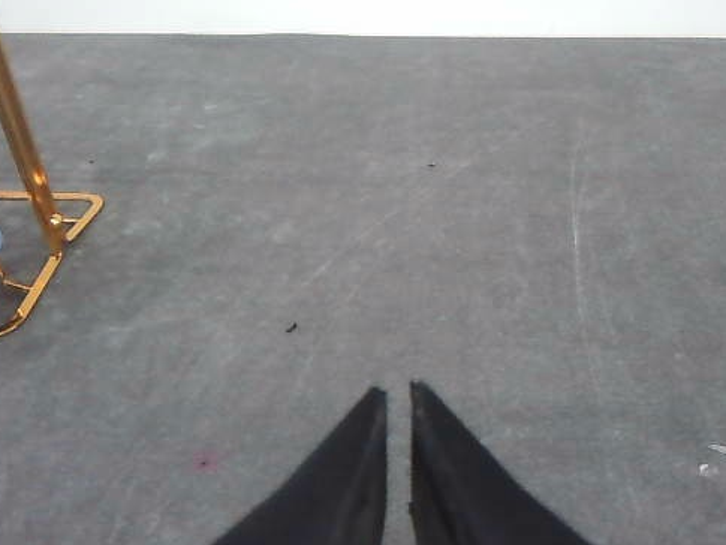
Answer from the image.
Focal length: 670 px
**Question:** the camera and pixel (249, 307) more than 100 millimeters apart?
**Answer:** yep

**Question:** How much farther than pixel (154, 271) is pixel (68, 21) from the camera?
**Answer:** That's about 333 millimeters.

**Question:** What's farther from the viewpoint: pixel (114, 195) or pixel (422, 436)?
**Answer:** Looks like pixel (114, 195).

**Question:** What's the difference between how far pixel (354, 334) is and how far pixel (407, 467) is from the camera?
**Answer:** 61 millimeters, approximately.

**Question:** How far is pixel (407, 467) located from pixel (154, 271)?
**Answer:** Approximately 176 millimeters.

